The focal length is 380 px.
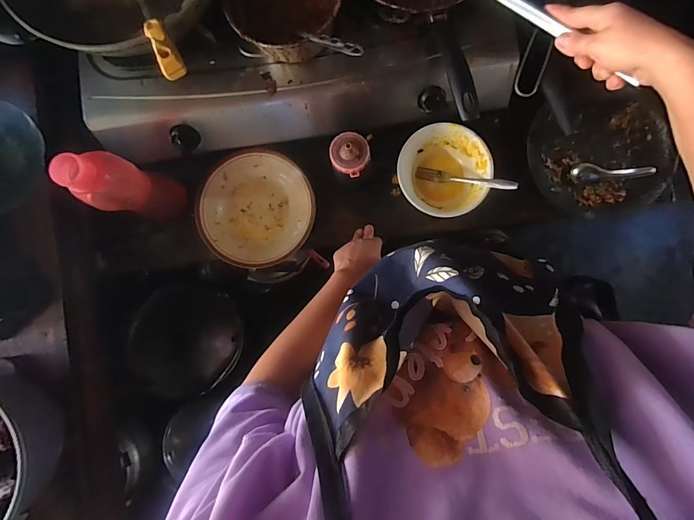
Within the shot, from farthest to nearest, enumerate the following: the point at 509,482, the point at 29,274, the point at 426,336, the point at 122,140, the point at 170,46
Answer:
the point at 29,274, the point at 122,140, the point at 170,46, the point at 426,336, the point at 509,482

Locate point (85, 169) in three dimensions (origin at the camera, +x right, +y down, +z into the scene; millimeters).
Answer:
(-337, -120, 506)

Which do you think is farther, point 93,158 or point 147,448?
point 147,448

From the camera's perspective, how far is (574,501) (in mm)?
195

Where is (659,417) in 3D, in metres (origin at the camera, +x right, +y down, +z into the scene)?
(0.170, 0.085, 0.201)

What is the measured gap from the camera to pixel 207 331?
1.297m

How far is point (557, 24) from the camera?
0.410 m

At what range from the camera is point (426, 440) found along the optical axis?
23.8 cm

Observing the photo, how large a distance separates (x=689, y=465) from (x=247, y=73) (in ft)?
2.171

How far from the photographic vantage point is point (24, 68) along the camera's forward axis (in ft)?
2.136

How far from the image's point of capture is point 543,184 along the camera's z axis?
627mm

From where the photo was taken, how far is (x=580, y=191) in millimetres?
628

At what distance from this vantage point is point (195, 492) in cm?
28.3

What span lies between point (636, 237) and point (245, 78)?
1.426m

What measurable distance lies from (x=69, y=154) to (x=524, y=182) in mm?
679

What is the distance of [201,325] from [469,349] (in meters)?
1.179

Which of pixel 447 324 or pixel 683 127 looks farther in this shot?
pixel 683 127

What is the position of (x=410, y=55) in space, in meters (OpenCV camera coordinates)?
(0.105, -0.338, 0.601)

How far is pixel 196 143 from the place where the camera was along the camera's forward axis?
25.65 inches

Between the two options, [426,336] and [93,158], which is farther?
[93,158]

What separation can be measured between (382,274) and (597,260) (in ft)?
4.630

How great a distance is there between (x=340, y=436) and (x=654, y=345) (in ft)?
0.786

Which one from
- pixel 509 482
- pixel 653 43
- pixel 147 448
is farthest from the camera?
pixel 147 448
